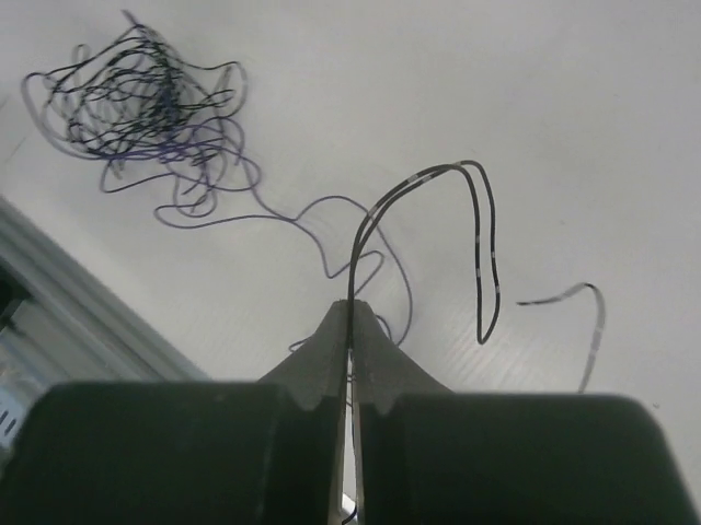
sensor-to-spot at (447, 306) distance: 0.33 meters
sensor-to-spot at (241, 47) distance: 0.37 meters
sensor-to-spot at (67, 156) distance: 0.39 meters
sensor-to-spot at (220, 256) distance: 0.36 meters
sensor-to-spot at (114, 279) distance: 0.37 meters
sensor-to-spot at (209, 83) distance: 0.37 meters
